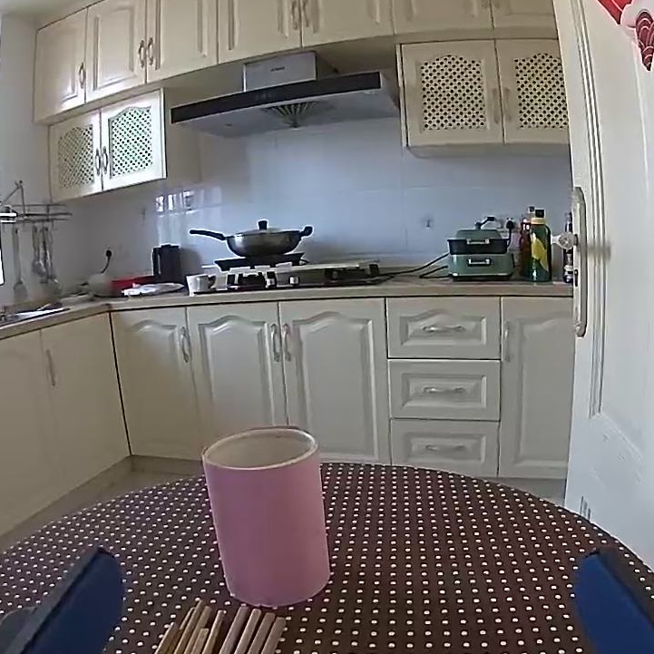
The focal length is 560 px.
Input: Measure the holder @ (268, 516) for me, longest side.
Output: 128 mm.
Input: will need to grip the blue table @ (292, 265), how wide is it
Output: No blue table visible.
